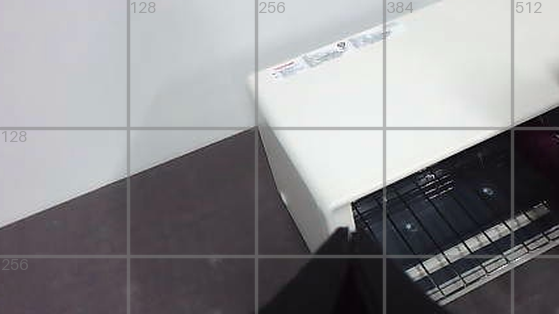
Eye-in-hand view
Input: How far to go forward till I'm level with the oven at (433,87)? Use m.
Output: 0.42 m
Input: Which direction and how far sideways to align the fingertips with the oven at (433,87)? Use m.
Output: right by 0.08 m
